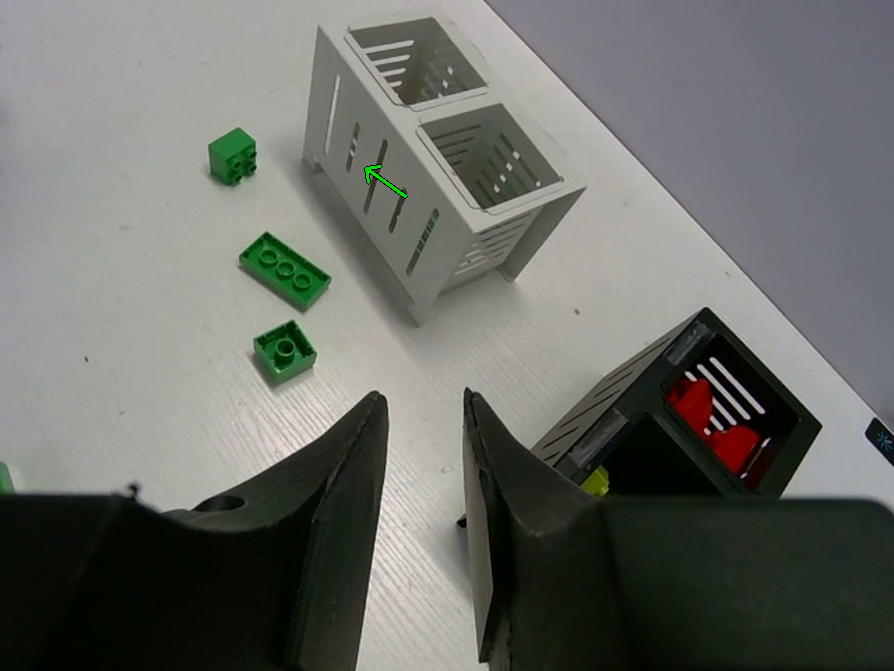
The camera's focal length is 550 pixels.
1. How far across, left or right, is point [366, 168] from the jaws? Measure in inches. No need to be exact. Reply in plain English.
The lateral move that lines the hand up with point [366, 168] is 2 inches left.
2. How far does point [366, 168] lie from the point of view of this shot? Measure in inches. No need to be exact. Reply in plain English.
In camera coordinates, point [366, 168] has a depth of 16 inches.
